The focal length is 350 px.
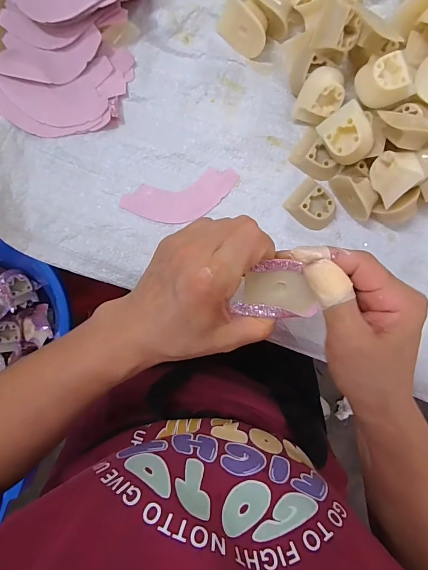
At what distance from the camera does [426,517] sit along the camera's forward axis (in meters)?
0.25

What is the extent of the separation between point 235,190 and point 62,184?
175 millimetres

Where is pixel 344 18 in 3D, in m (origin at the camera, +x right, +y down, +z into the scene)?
(0.108, -0.221, 0.291)

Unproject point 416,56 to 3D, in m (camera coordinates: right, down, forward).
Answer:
(0.195, -0.220, 0.338)

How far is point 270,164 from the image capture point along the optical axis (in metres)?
0.36

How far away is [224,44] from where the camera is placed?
35.6 centimetres

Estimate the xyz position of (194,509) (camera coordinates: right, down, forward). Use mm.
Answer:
(-11, 128, 201)

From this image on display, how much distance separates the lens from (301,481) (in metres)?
0.24

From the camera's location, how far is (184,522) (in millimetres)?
192

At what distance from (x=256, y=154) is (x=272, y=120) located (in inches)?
1.53

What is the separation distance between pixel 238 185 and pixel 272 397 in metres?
0.26

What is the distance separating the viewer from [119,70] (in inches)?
13.81

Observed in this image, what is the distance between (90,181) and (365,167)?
27.5 cm

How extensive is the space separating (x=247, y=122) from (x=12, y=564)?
1.252 ft

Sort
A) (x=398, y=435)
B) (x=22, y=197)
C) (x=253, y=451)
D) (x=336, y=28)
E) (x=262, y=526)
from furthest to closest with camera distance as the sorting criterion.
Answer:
(x=22, y=197) → (x=336, y=28) → (x=253, y=451) → (x=398, y=435) → (x=262, y=526)

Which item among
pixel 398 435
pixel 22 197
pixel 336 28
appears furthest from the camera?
pixel 22 197

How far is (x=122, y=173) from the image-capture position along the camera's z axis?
0.36 metres

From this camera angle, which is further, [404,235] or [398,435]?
[404,235]

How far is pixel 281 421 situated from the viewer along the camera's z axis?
15.31 inches

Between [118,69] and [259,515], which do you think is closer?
[259,515]

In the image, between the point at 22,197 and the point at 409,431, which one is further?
the point at 22,197

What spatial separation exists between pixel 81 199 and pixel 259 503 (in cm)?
31.0

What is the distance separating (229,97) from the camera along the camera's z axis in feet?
1.18
